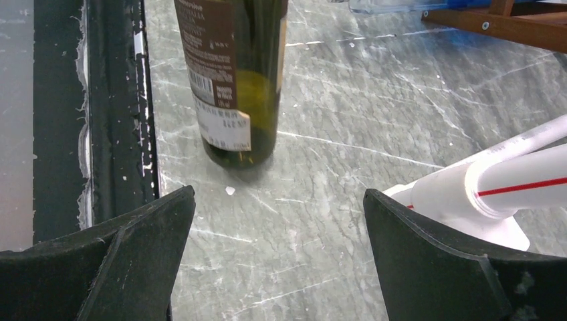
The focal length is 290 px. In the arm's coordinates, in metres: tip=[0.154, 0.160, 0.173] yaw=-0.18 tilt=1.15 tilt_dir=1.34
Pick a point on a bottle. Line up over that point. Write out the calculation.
Bottle: pixel (231, 29)
Spot straight below the gripper: (267, 219)
Offset right in the image ≈ -0.028 m
Offset up in the image ≈ 0.099 m
Image right, in the arm's axes = (cos(yaw), sin(yaw)) = (cos(-0.18), sin(-0.18)) = (0.984, -0.179)
Image up, in the arm's axes = (-sin(yaw), cos(yaw)) = (0.179, 0.984)
Move = offset right × image right + offset up × image up = -0.028 × (0.984, -0.179) + 0.099 × (0.179, 0.984) = (-0.010, 0.102) m
New position = tip + move = (0.154, 0.160) + (-0.010, 0.102) = (0.144, 0.262) m
Length of the move = √((-0.010)² + 0.102²) = 0.102 m
Lined up before moving (within 0.02 m)? 0.102 ≥ 0.02, so no
